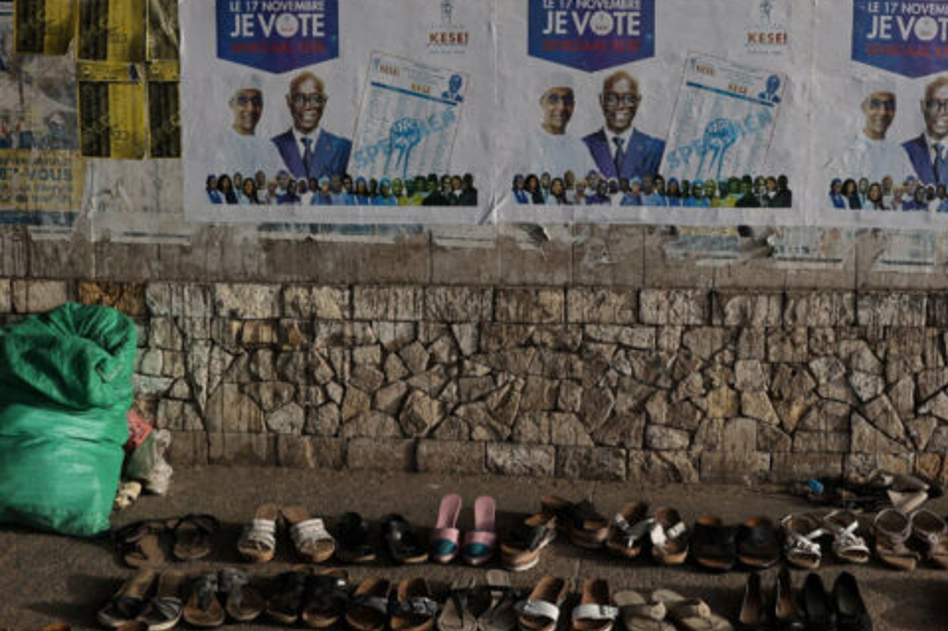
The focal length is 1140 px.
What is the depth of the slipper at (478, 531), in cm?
432.0
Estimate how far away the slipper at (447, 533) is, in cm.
427.3
